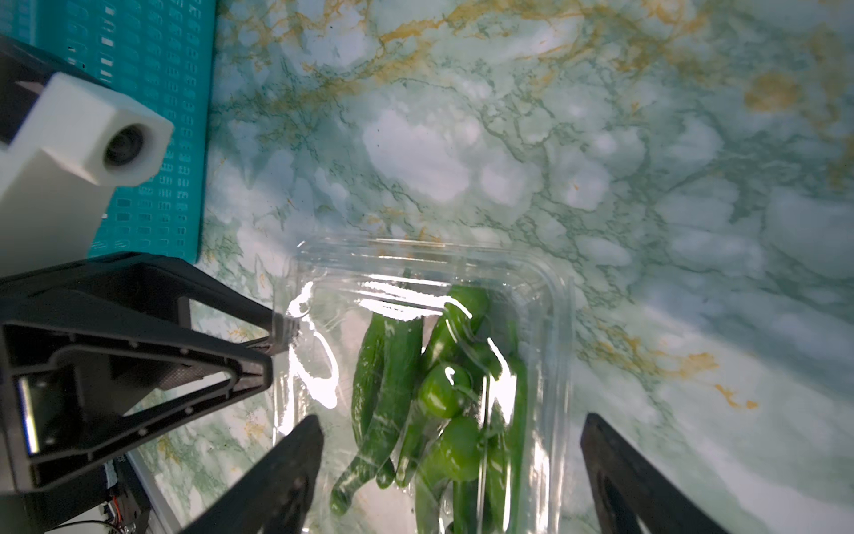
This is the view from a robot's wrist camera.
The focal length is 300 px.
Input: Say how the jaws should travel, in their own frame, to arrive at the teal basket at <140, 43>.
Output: Left by 0.235 metres, up by 0.126 metres and forward by 0.211 metres.
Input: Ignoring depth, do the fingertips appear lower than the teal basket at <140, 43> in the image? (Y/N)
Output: Y.
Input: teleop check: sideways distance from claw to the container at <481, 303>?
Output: Right by 0.018 metres.
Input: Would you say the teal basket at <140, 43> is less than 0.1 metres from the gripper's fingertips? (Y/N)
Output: N.
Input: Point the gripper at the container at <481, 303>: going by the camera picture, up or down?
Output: Up.
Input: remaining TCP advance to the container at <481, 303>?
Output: 0.053 metres.
